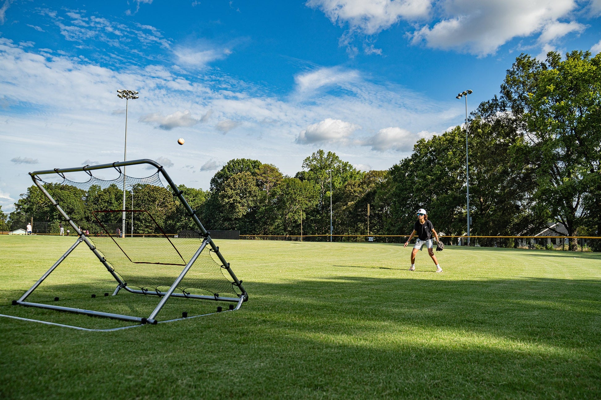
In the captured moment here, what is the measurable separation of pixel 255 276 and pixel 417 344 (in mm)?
7522

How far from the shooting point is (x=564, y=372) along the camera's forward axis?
3781 mm

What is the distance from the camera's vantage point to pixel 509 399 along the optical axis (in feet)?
10.3

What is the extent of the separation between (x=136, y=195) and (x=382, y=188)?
66.1 metres

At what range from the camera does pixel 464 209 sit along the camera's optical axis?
5281cm

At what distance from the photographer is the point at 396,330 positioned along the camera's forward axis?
17.2 ft

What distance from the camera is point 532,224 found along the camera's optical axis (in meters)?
48.2

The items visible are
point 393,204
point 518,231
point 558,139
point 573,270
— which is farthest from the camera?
point 393,204

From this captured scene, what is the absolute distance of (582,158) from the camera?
37.2m

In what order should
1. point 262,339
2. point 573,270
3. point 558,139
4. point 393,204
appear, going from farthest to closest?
point 393,204
point 558,139
point 573,270
point 262,339

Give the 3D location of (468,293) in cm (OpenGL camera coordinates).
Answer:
(363, -202, -873)

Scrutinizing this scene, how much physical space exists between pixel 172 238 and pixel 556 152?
42905 millimetres

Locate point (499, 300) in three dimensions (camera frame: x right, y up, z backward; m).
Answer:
(3.84, -1.94, -7.80)

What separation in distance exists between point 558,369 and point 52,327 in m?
5.59

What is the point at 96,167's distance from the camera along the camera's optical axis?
238 inches

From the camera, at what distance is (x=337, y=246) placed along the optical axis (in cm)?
3906

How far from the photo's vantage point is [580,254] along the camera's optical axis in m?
29.8

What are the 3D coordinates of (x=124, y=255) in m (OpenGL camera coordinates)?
(-3.20, -1.02, -7.40)

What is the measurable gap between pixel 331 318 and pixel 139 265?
371cm

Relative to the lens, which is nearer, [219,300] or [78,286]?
[219,300]

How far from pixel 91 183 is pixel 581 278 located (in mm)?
13642

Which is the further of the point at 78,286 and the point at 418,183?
the point at 418,183

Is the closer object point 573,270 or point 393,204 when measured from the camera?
point 573,270
